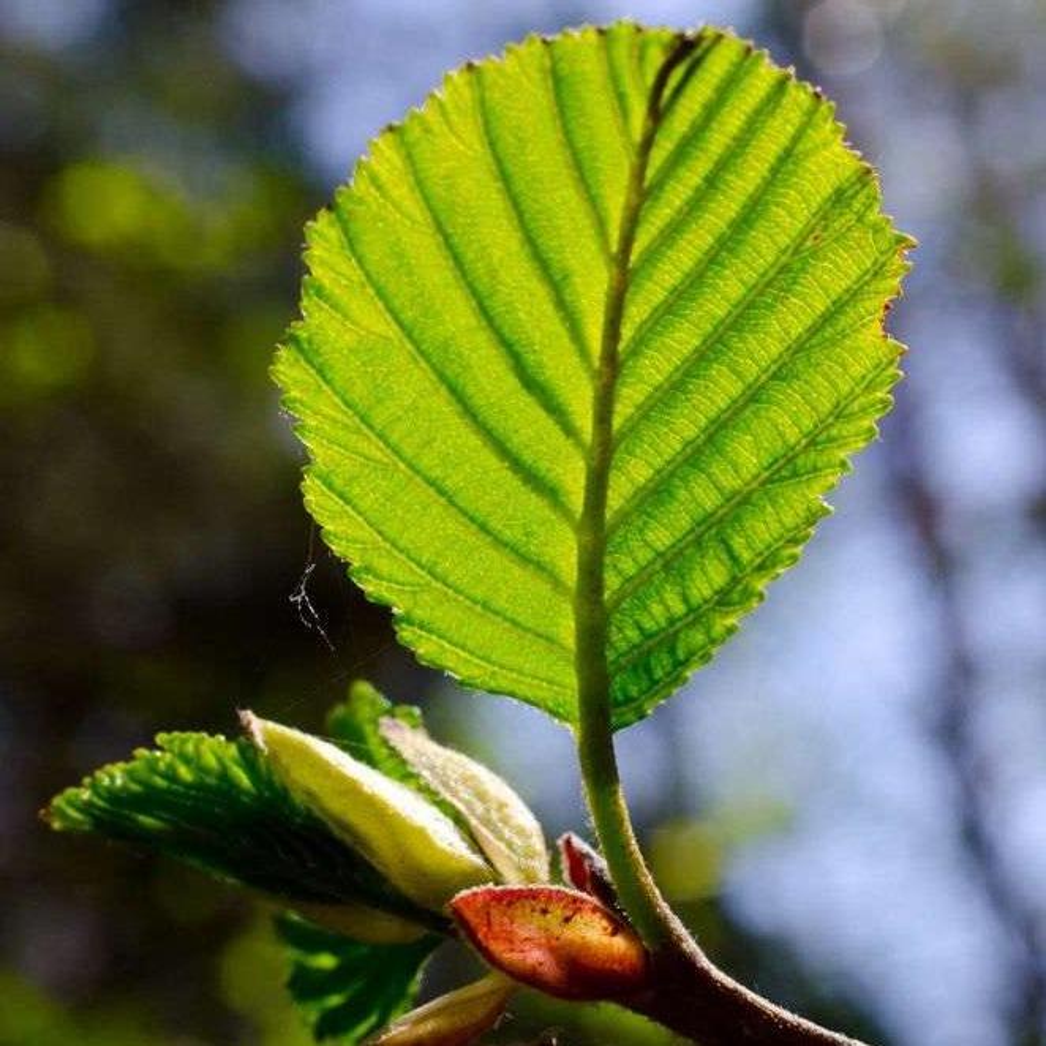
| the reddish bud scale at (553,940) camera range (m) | 0.121 |
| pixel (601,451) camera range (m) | 0.133 |
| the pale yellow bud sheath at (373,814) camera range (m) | 0.128 |
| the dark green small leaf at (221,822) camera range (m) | 0.136 |
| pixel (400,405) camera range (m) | 0.136 |
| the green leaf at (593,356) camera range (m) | 0.133 |
